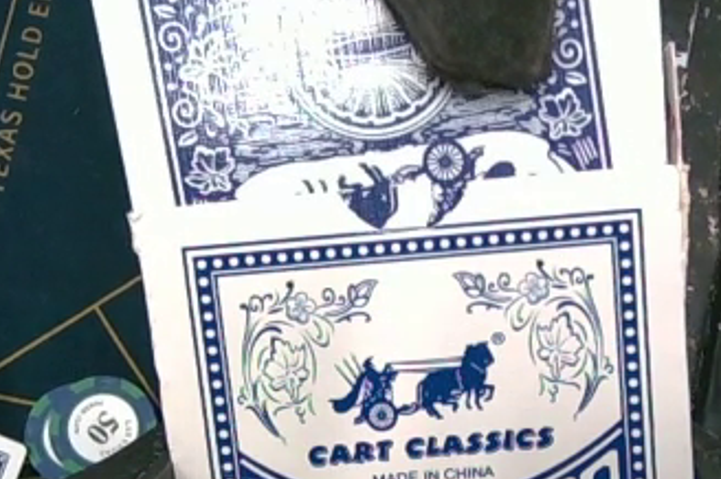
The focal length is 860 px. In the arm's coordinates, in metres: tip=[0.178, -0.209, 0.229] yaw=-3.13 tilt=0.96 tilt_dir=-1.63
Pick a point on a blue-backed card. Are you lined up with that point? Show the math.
Blue-backed card: at (267, 80)
Going straight down, the gripper lands at: (443, 417)
Gap right in the picture ≈ -0.027 m
Gap up in the picture ≈ 0.041 m
Picture right, in the arm's axes = (cos(yaw), sin(yaw)) = (cos(-3.13), sin(-3.13)) = (-1.000, -0.012)
Picture up, in the arm's axes = (-sin(yaw), cos(yaw)) = (0.012, -1.000)
Move = gap right · picture right + gap up · picture up = -0.027 · (-1.000, -0.012) + 0.041 · (0.012, -1.000) = (0.027, -0.041) m
Target = tip + move = (0.178, -0.209) + (0.027, -0.041) = (0.205, -0.250) m
Length of the move = √(0.027² + (-0.041)²) = 0.049 m
Lined up (within 0.02 m)? 0.049 ≥ 0.02, so no
